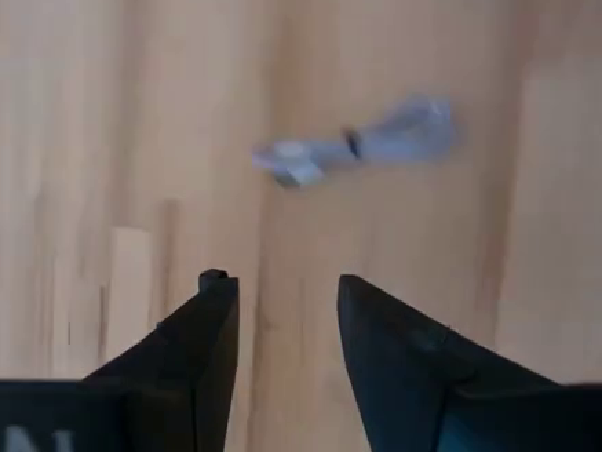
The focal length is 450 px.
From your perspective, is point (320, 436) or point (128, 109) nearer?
point (320, 436)

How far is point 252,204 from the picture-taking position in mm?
287

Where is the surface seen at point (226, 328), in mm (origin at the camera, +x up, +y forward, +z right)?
(-19, 81, -14)

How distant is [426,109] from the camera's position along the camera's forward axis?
240mm

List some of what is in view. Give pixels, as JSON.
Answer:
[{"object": "grey cable", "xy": [354, 145]}]

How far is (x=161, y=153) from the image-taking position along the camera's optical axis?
0.316 metres

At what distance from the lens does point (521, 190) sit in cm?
22.8

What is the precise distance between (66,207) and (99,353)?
12.5 cm

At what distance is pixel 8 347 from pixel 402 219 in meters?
0.382

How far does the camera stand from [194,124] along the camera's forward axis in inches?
11.95

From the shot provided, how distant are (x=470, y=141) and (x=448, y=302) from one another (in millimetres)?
84

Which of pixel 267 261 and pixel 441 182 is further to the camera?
pixel 267 261

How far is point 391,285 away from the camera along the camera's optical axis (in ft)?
0.834

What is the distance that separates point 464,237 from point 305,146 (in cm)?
9.8

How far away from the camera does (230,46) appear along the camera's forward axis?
0.951 feet

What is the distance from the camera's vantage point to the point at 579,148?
0.716 feet

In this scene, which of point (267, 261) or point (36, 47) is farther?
point (36, 47)

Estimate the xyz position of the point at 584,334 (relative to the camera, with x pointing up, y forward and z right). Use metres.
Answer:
(-0.050, 0.220, 0.131)
